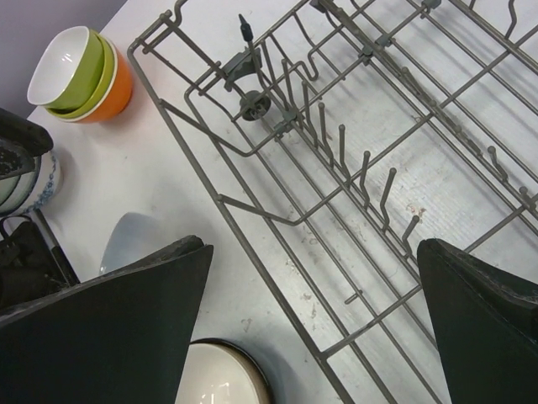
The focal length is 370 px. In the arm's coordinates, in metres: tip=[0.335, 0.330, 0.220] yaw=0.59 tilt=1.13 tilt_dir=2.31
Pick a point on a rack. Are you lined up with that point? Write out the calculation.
Rack: at (525, 83)
Where the gripper would land if lowered straight down: (384, 269)
Error right in the picture ≈ 0.139 m
Error up in the picture ≈ 0.166 m
Picture right, in the arm's axes = (cos(yaw), sin(yaw)) = (cos(0.59), sin(0.59)) = (0.831, 0.556)
Picture up, in the arm's axes = (-sin(yaw), cos(yaw)) = (-0.556, 0.831)
Move = error right × picture right + error up × picture up = 0.139 × (0.831, 0.556) + 0.166 × (-0.556, 0.831) = (0.023, 0.215) m
New position = tip + move = (0.335, 0.330) + (0.023, 0.215) = (0.358, 0.545) m
Length of the move = √(0.023² + 0.215²) = 0.216 m
Lined up (within 0.02 m)? 0.216 ≥ 0.02, so no
